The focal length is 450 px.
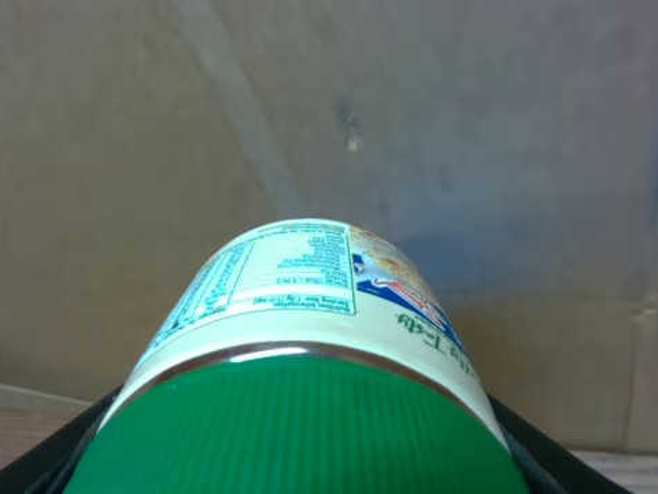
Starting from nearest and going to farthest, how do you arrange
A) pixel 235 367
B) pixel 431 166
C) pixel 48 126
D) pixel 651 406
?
pixel 235 367 < pixel 431 166 < pixel 48 126 < pixel 651 406

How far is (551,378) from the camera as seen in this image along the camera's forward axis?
0.236 m

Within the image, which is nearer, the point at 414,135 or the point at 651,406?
the point at 414,135

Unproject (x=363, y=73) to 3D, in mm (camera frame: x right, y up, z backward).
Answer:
(12, 61, -156)

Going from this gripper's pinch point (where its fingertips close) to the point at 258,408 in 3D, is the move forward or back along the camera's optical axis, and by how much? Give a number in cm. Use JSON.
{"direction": "back", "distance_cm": 3.9}

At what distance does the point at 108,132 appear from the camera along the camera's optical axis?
0.629 feet

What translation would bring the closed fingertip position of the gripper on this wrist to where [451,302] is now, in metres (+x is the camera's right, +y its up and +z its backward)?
(0.064, 0.008, -0.124)

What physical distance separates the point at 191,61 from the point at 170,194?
0.224 ft

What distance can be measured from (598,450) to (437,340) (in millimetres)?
250

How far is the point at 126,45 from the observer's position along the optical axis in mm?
164

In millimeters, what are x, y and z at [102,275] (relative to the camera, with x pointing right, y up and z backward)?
(-138, -17, -262)

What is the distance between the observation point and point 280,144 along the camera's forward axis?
0.181 m

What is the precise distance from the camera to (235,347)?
0.216 ft

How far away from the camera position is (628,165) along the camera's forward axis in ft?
0.517

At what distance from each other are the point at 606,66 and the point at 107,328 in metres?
0.310

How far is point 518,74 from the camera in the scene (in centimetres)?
14.6

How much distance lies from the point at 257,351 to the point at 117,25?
0.151 metres

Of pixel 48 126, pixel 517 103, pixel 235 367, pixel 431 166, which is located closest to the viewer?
pixel 235 367

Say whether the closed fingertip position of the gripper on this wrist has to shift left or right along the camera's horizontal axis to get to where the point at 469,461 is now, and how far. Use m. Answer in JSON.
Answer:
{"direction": "right", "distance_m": 0.023}

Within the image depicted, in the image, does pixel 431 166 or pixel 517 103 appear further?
pixel 431 166

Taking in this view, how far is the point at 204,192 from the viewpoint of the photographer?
0.674ft

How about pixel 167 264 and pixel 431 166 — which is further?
pixel 167 264

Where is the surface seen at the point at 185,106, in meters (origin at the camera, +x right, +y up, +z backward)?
(-0.058, 0.057, -0.177)

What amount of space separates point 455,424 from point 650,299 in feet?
0.575

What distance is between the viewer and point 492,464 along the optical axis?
0.200 feet

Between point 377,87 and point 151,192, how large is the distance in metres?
0.120

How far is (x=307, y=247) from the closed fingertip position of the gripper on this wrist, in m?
0.034
